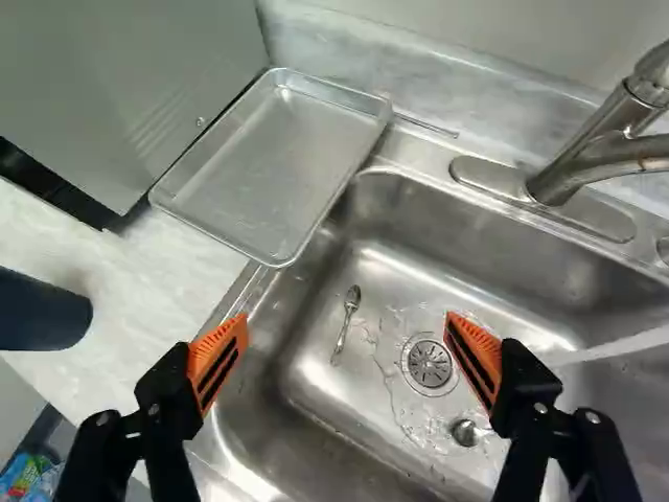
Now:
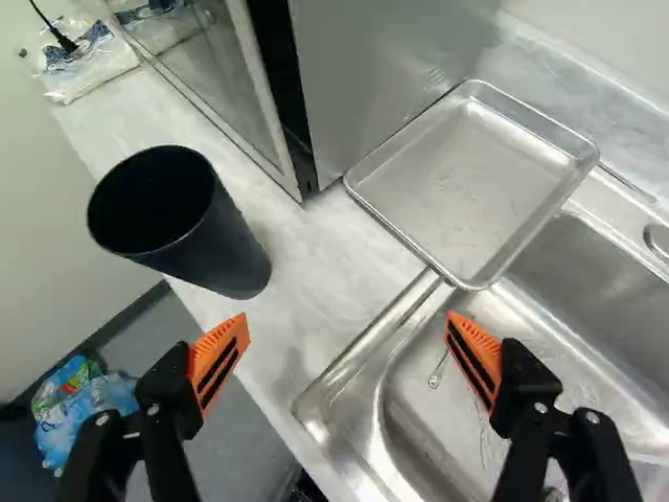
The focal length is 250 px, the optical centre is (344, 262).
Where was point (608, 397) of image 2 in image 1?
[491, 322]
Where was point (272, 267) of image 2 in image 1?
[93, 307]
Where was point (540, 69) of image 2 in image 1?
[321, 43]
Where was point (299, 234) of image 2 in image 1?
[118, 265]
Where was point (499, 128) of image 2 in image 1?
[309, 107]
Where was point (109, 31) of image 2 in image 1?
out of view
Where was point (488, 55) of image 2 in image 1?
[278, 42]
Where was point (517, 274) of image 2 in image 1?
[382, 236]
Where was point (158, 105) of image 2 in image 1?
out of view
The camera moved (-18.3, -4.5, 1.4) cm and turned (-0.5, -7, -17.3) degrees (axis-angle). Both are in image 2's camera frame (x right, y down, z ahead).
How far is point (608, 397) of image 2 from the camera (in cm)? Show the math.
Match in image 1: (491, 322)
Lens distortion: too large to triangulate
Depth ≈ 43.2 cm
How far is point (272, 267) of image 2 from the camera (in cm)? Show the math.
Match in image 1: (93, 307)
Lens distortion: small
With the camera's turn undone = (93, 307) rotated by (0.5, 7, 17.3) degrees = (146, 236)
Parallax in x = 146 − 272 = -126 px
Pixels from centre = 146 − 344 = -198 px
Depth = (focal length × move right − pixels from centre × move ahead) / parallax = (250 × (-18.3) − (-198) × 1.4) / (-126) = (-4575 − (-277.2)) / (-126) = -4297.8 / (-126) = 34.1 cm
